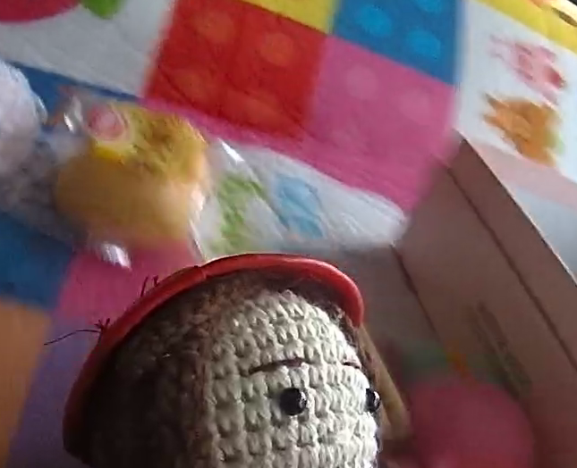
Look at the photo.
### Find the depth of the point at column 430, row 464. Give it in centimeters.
19.2 centimeters or so.

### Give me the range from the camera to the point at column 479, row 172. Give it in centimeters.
28.5 centimeters or so.

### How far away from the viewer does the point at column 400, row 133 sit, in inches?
Looks like 16.5 inches.

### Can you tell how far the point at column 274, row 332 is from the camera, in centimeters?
Close to 12.0 centimeters.

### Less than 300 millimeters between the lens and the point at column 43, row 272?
yep

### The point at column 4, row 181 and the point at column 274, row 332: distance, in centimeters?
Somewhere around 15.8 centimeters.

